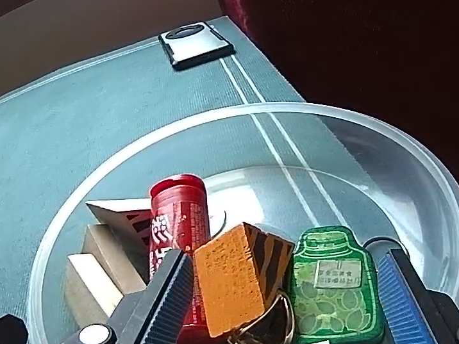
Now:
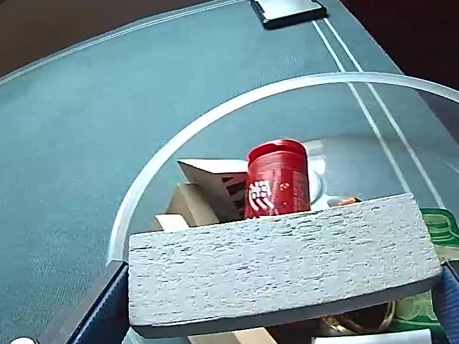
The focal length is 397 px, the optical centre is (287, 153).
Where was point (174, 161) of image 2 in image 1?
[83, 203]
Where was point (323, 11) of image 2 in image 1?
[230, 48]
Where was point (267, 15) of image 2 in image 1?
[177, 57]
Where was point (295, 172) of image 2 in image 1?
[193, 204]
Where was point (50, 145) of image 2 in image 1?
out of view
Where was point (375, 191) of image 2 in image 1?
[277, 215]
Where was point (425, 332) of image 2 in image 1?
out of view
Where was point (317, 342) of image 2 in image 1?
out of view
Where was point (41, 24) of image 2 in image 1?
out of view
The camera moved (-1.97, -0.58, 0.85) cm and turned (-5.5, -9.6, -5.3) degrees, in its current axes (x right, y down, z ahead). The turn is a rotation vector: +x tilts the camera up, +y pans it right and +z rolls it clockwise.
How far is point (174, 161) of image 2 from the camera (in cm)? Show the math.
Match in image 1: (83, 203)
Lens distortion: too large to triangulate
Depth ~ 22.9 cm
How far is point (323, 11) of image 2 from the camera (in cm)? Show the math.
Match in image 1: (230, 48)
Lens distortion: too large to triangulate
Depth ~ 44.3 cm
